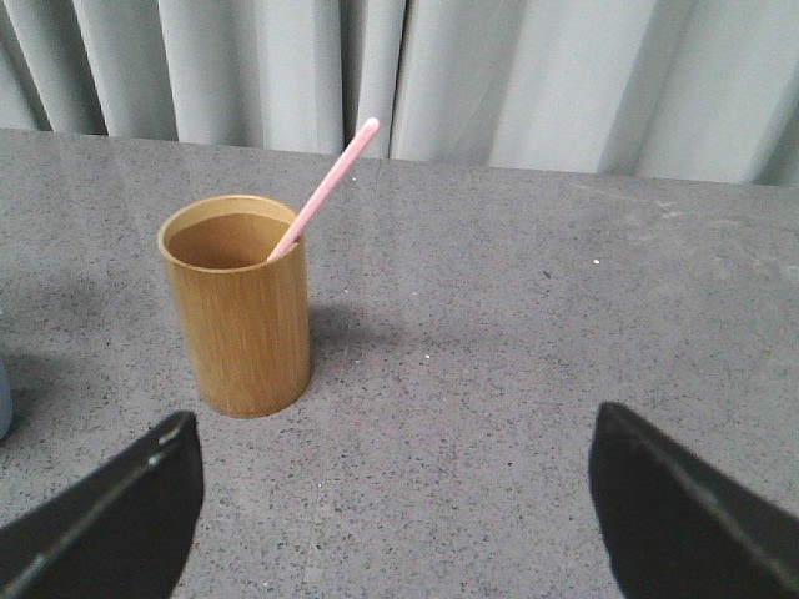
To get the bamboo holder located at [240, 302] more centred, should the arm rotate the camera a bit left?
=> Yes
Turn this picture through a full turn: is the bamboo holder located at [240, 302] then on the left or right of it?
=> Left
